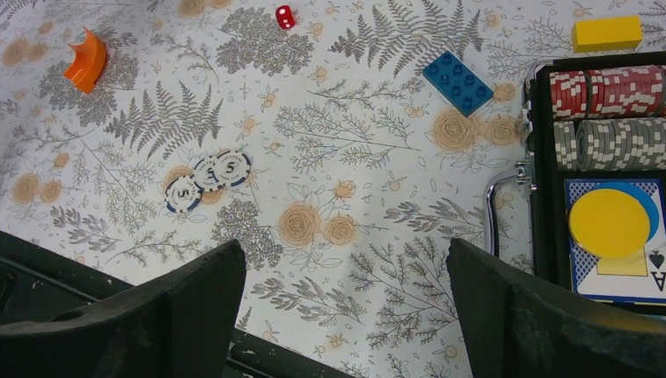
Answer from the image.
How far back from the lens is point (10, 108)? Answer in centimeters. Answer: Looks like 52.1 cm.
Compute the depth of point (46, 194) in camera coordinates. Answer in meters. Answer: It's 0.459 m away.
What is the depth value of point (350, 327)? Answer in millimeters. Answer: It's roughly 322 mm from the lens.
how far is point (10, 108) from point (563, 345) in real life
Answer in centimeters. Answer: Roughly 66.9 cm.
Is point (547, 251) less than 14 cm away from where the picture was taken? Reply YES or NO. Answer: NO.
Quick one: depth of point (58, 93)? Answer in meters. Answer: About 0.505 m from the camera.
